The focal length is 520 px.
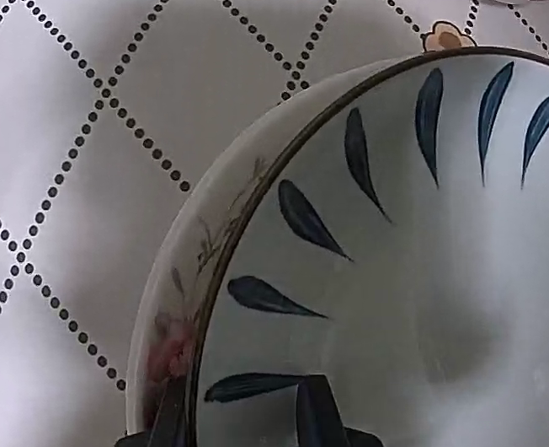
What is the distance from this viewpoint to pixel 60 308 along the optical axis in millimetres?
174

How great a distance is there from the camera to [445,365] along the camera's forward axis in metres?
0.174

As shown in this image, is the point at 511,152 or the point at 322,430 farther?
the point at 511,152

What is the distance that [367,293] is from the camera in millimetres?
168

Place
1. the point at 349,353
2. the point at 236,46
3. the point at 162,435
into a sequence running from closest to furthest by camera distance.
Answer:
1. the point at 162,435
2. the point at 349,353
3. the point at 236,46

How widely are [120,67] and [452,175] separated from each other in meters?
0.135

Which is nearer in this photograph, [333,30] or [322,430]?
[322,430]

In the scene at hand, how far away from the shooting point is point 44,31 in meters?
0.194

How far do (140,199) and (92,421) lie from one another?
0.084 metres

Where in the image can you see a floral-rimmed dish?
[169,349]

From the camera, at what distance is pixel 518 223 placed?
176 millimetres

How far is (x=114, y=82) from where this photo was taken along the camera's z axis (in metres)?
0.196

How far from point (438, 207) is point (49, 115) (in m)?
0.152

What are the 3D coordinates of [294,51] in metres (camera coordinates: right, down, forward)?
(0.009, -0.073, 0.210)

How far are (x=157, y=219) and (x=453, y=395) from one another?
0.417 feet

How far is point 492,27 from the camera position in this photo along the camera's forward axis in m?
0.232

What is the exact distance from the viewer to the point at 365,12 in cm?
22.0

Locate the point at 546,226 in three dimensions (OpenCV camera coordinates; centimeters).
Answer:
(10.3, 0.0, 17.6)
